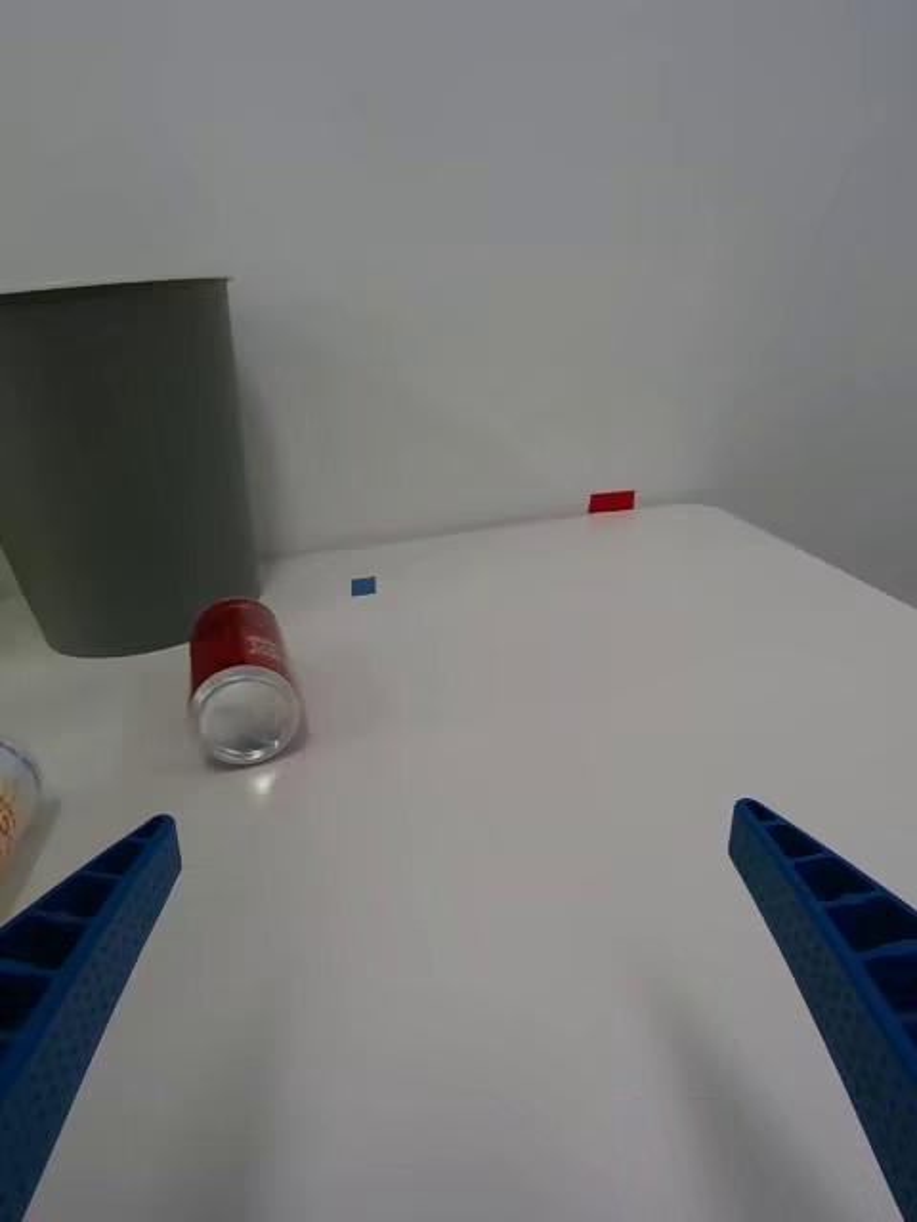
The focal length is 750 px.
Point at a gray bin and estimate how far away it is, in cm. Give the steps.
Location: (123, 480)
Endpoints: (104, 284), (138, 653)
Span in the image = sqrt((138 - 104)^2 + (653 - 284)^2) = 371 px
Physical span: about 23.3 cm
Depth = focal length * physical span / span in the image = 750 * 23.3 / 371 = 47.1 cm
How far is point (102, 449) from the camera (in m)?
0.45
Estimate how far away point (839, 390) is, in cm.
69.7
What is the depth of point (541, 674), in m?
0.43
